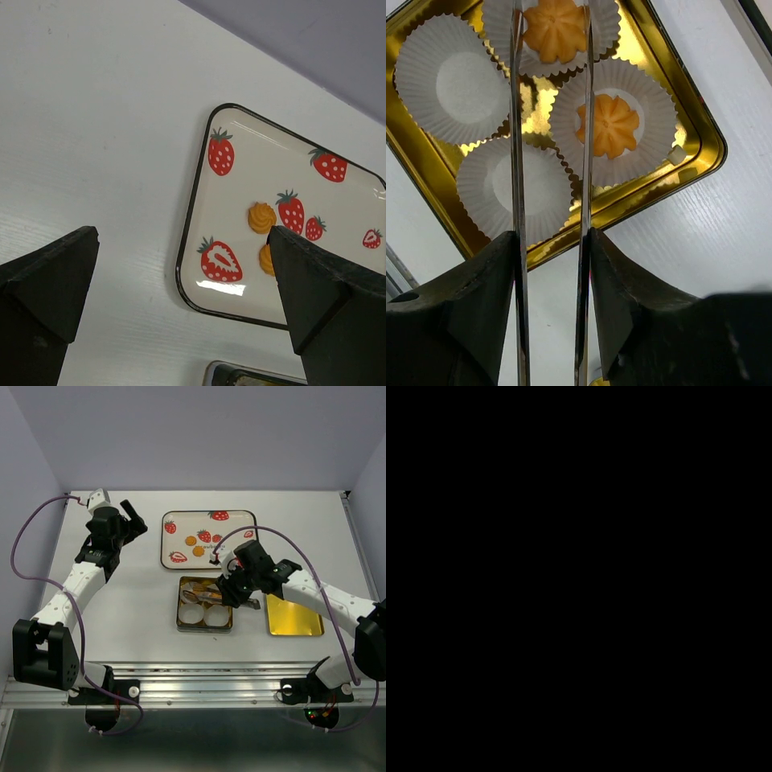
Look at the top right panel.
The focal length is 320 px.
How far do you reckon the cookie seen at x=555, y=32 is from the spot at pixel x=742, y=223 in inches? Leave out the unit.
7.3

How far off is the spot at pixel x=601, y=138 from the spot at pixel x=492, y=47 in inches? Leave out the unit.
3.6

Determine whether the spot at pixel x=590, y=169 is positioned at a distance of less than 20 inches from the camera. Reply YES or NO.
YES.

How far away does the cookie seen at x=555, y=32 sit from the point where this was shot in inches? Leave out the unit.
8.1

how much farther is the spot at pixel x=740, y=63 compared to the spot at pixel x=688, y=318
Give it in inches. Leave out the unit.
6.8

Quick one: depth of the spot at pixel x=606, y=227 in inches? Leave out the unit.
7.7

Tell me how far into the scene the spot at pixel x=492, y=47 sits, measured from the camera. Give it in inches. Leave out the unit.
8.1

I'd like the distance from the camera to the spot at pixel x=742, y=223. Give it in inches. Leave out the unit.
9.1

